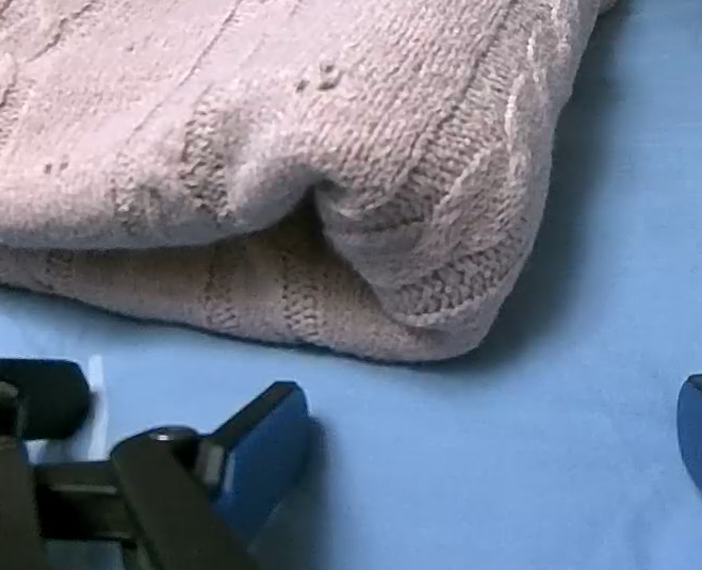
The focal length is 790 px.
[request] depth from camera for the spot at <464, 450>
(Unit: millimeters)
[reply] About 151 mm.
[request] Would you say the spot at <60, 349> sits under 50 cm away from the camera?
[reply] Yes.
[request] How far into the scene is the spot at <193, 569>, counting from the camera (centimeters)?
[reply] About 7.0 cm.
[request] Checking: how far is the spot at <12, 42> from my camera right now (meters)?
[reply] About 0.211 m.
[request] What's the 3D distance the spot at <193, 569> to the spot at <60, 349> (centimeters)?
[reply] About 14.2 cm.
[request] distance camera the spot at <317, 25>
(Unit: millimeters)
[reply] About 158 mm.
